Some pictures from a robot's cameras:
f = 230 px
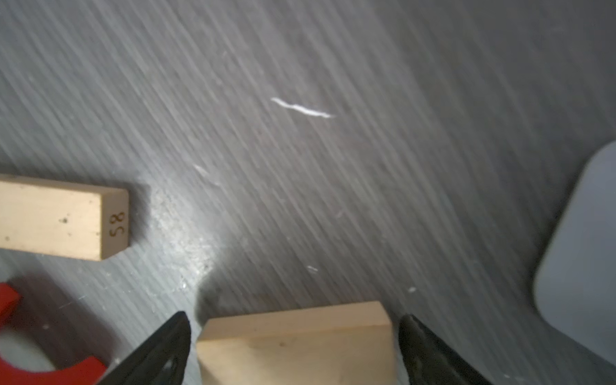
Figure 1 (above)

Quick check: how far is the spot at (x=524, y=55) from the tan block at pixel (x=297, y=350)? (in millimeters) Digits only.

133

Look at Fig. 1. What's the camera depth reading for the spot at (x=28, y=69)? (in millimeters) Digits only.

92

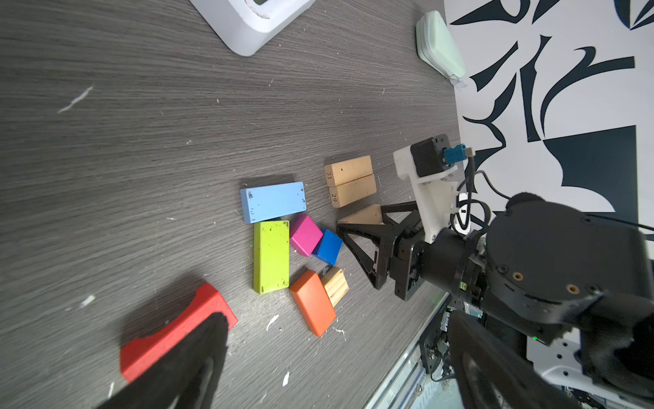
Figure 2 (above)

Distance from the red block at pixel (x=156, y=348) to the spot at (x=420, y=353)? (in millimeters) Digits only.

416

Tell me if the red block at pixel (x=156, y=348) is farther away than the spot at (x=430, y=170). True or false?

false

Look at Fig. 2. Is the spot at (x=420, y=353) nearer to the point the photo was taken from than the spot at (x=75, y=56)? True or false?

false

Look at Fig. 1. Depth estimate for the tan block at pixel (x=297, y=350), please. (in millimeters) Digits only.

87

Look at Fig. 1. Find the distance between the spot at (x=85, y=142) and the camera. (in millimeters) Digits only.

95

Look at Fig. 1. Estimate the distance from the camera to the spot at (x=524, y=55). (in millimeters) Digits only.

89

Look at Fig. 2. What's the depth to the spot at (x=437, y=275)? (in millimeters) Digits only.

209

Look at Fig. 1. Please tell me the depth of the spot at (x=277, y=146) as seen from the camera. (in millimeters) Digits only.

94

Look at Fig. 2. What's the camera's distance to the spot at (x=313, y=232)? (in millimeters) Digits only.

242

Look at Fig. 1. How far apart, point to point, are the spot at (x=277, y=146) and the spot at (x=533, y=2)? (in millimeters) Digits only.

104

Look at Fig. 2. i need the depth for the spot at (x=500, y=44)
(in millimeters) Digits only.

553

